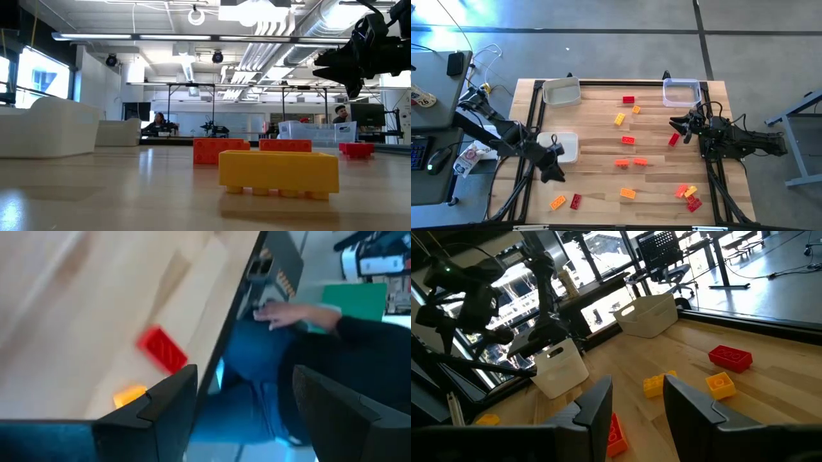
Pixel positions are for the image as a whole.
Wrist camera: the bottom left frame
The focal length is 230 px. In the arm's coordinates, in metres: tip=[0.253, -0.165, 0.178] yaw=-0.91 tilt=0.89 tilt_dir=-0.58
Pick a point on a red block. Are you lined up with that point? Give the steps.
Red block: at (162, 349)
Going straight down, the gripper lands at: (93, 342)
Gap right in the image ≈ 0.066 m
Gap up in the image ≈ -0.011 m
Image right, in the arm's axes = (cos(yaw), sin(yaw)) = (cos(-0.91), sin(-0.91)) = (0.614, -0.790)
Image up, in the arm's axes = (-sin(yaw), cos(yaw)) = (0.790, 0.614)
Move = gap right × image right + gap up × image up = 0.066 × (0.614, -0.790) + (-0.011) × (0.790, 0.614) = (0.032, -0.059) m
New position = tip + move = (0.253, -0.165) + (0.032, -0.059) = (0.285, -0.224) m
Distance to move = √(0.032² + (-0.059)²) = 0.067 m
Lined up (within 0.02 m)? 0.067 ≥ 0.02, so no
